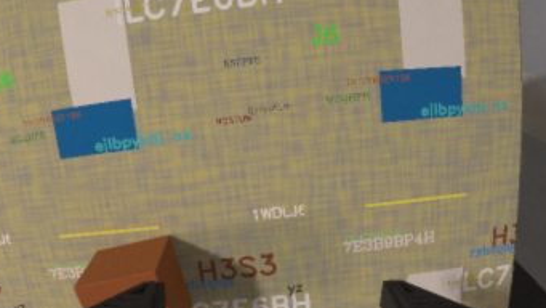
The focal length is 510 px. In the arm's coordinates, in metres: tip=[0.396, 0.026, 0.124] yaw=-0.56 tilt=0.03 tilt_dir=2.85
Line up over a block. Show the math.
Block: at (136, 268)
Going straight down, the gripper lands at: (266, 172)
Offset right in the image ≈ -0.064 m
Offset up in the image ≈ -0.039 m
Image right, in the arm's axes = (cos(yaw), sin(yaw)) = (cos(-0.56), sin(-0.56)) = (0.847, -0.531)
Image up, in the arm's axes = (-sin(yaw), cos(yaw)) = (0.531, 0.847)
Move = offset right * image right + offset up * image up = -0.064 * (0.847, -0.531) + (-0.039) * (0.531, 0.847) = (-0.075, 0.001) m
New position = tip + move = (0.396, 0.026) + (-0.075, 0.001) = (0.321, 0.027) m
Distance to move = sqrt((-0.075)^2 + 0.001^2) = 0.075 m
Lined up before moving (within 0.02 m)? 0.075 >= 0.02, so no
